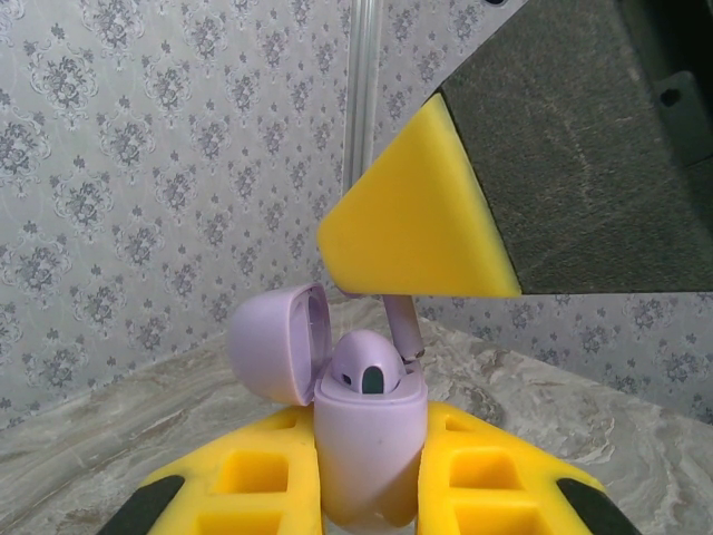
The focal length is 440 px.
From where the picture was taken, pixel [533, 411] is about 22.3 in away.
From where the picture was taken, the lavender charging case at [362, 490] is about 3.1 in away.
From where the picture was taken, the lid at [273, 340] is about 3.2 in away.
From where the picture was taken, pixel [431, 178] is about 2.7 in away.
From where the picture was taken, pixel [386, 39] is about 31.6 in away.
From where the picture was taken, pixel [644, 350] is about 25.8 in away.
